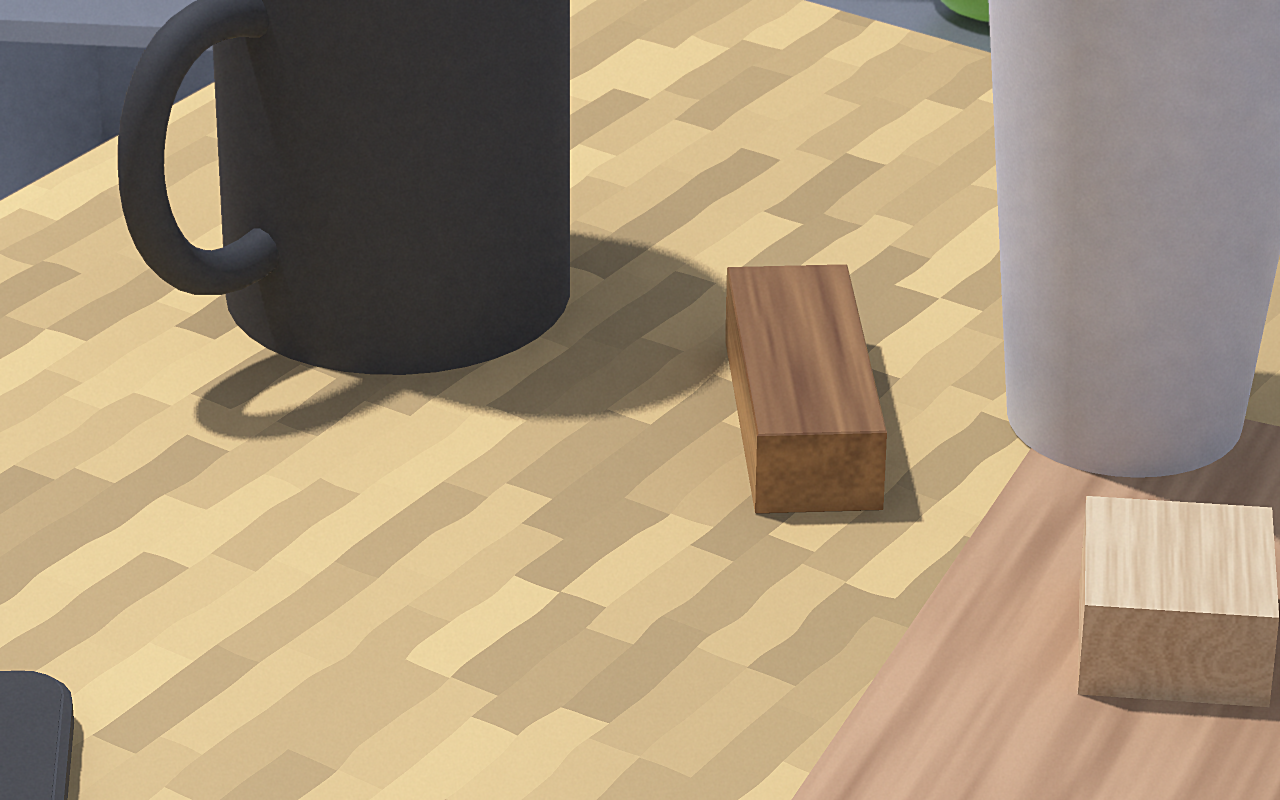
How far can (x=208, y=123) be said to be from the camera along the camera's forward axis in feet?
3.134

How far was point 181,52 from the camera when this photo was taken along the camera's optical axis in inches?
31.52

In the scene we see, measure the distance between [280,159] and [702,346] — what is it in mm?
104

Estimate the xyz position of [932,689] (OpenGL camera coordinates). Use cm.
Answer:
(5.6, -5.6, -74.5)

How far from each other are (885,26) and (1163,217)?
24.4 centimetres

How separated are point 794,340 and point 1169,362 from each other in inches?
3.19

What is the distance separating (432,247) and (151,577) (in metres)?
0.104

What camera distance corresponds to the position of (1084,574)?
747mm

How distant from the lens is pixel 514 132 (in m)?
0.832

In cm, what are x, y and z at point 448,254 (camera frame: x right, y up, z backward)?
(-4.1, 3.1, -83.7)

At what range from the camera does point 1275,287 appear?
2.910 ft

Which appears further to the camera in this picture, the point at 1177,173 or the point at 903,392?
the point at 903,392

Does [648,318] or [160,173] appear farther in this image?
[648,318]

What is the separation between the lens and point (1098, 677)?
74.1 centimetres

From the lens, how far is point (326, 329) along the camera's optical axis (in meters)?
0.846

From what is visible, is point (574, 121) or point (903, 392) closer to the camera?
point (903, 392)

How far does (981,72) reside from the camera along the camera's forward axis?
98.4cm

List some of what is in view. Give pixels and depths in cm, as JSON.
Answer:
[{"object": "block", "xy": [804, 390], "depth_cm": 80.6}]
